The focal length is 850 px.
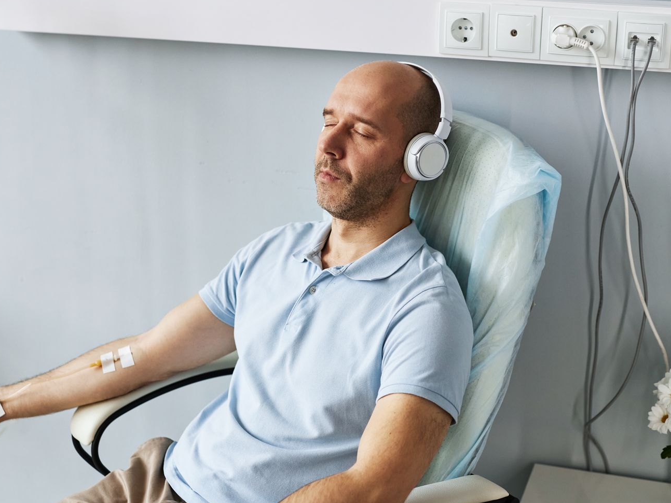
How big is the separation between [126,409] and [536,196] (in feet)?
2.61

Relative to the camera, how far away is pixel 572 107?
1.55 m

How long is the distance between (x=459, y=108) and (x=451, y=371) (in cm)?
56

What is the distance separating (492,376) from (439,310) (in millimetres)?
136

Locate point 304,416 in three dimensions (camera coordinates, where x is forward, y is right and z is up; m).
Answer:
(1.38, -0.05, -0.27)

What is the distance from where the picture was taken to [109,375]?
153 cm

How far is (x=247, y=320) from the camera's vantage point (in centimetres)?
151

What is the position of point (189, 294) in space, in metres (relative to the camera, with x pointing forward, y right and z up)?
(1.86, -0.32, -0.09)

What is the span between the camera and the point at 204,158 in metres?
1.76

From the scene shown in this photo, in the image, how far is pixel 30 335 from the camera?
1954mm

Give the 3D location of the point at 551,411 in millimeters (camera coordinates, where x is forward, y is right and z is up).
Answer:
(1715, 434, -322)

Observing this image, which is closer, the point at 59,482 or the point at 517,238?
the point at 517,238

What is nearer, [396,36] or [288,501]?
[288,501]

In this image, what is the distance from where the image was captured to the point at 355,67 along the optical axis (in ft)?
5.37

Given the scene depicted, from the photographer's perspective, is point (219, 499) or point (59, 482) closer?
point (219, 499)

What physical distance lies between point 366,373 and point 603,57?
677 millimetres

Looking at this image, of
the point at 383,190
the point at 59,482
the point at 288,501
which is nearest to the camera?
the point at 288,501

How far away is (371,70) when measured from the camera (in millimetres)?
1433

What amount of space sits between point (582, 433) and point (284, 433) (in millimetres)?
663

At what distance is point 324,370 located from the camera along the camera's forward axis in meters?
1.38

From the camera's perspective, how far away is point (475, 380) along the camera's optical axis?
133 centimetres

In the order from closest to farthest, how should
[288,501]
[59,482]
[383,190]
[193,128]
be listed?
[288,501]
[383,190]
[193,128]
[59,482]

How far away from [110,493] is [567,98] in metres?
1.08
